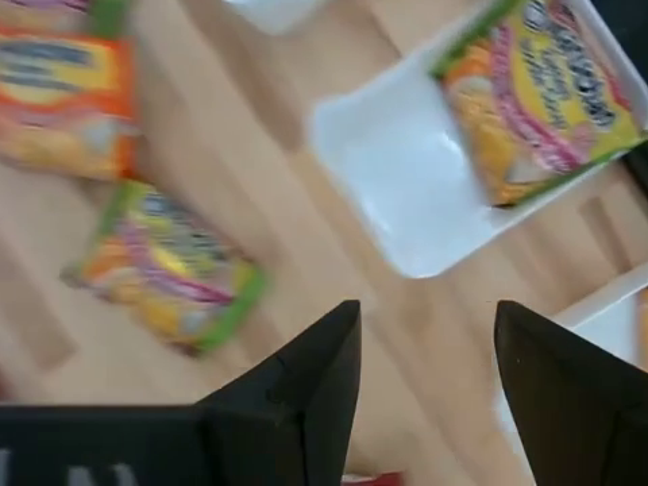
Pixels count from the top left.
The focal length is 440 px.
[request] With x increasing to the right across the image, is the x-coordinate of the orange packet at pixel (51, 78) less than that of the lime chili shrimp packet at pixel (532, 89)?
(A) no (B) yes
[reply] (B) yes
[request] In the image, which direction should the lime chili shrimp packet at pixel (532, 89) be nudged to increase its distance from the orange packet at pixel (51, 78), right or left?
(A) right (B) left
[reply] (A) right
